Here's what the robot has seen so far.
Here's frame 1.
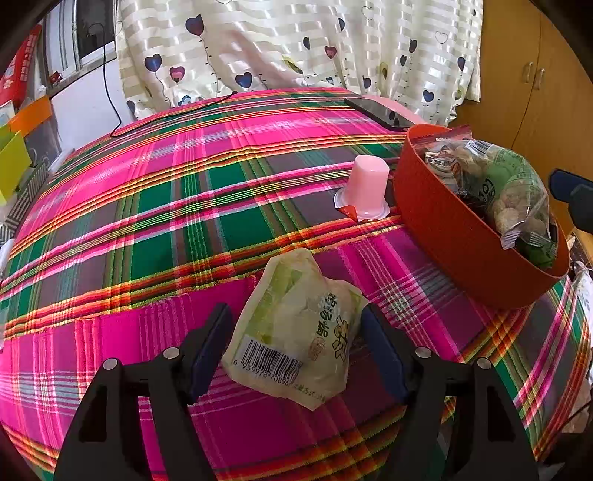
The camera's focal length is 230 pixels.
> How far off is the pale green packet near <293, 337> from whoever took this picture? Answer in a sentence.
Relative to the camera, the pale green packet near <293, 337> sits at a depth of 9.0cm.
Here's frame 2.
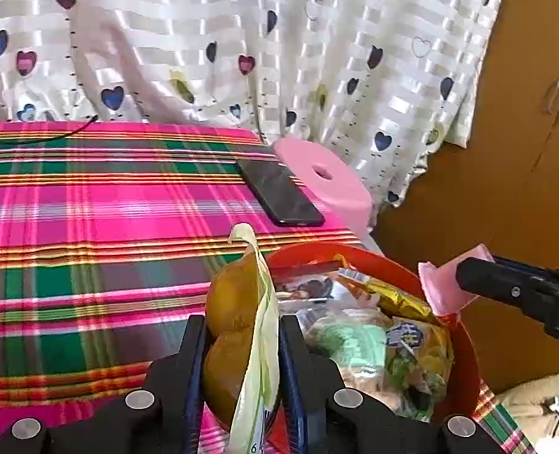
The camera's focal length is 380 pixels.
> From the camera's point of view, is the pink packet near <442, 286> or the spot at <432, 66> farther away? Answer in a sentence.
Between the spot at <432, 66> and the pink packet near <442, 286>, the one lying at greater depth is the spot at <432, 66>.
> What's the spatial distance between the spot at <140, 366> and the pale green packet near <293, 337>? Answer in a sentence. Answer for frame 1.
The estimated distance from the pale green packet near <293, 337> to the spot at <140, 366> is 6.4cm.
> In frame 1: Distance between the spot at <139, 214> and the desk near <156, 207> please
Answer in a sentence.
Between the spot at <139, 214> and the desk near <156, 207>, the distance is 1.8cm.
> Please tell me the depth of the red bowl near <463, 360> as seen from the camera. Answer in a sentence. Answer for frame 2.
The red bowl near <463, 360> appears at a camera distance of 29.9cm.
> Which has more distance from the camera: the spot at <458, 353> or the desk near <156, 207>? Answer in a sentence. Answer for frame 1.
Ranking the desk near <156, 207> and the spot at <458, 353> by depth, the farther comes out as the desk near <156, 207>.
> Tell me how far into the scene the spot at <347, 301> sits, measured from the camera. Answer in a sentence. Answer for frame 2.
Relative to the camera, the spot at <347, 301> sits at a depth of 28.0cm.
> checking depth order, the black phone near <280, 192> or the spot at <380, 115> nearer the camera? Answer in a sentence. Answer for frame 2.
When the black phone near <280, 192> and the spot at <380, 115> are compared by distance to the camera, the closer is the black phone near <280, 192>.
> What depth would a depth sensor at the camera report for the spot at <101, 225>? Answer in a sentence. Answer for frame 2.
The camera is separated from the spot at <101, 225> by 36.0cm.
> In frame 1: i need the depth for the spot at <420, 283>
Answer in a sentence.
From where the picture was taken, the spot at <420, 283> is about 13.9cm away.
